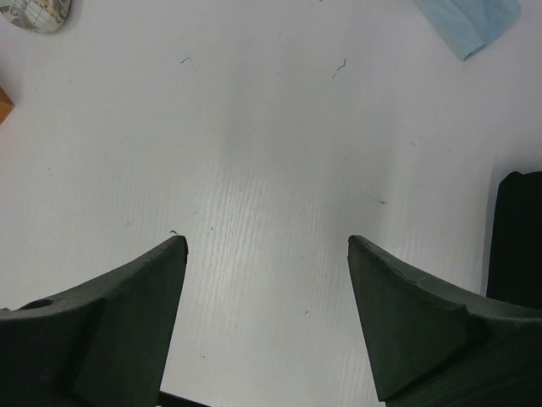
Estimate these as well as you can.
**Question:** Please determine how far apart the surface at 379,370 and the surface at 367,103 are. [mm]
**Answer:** I'd say 205 mm.

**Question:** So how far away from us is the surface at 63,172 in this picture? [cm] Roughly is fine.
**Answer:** About 32 cm from the camera.

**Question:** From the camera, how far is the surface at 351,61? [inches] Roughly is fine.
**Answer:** Its depth is about 10 in.

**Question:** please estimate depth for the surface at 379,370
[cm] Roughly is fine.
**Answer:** The depth is 11 cm.

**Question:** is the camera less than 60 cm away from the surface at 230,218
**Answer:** Yes.

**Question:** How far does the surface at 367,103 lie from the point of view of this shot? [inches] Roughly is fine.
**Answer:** 10 in.

